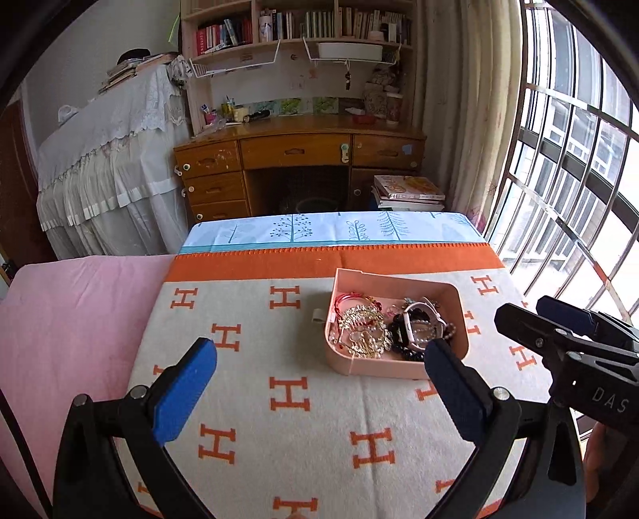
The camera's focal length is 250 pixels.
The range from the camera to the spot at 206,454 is 0.198 metres.
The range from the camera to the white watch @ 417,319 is 0.319 metres.
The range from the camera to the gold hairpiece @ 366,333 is 0.297 metres.
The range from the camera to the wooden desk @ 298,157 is 1.002 metres.
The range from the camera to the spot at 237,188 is 1.100 metres.
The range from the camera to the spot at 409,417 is 0.230 metres.
